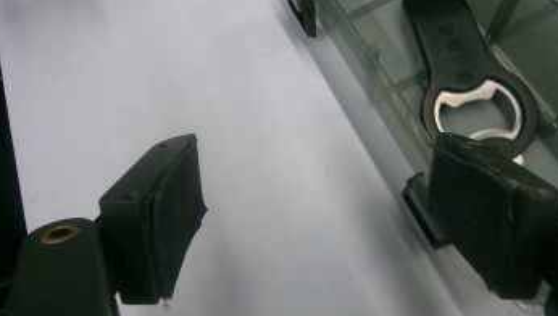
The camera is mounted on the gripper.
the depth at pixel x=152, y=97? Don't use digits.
Twenty centimetres.
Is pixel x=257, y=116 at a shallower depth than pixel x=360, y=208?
No.
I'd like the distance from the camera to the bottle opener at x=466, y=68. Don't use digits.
Fifteen centimetres.
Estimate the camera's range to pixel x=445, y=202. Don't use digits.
Nine centimetres.
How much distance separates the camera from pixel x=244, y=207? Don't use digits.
Sixteen centimetres.
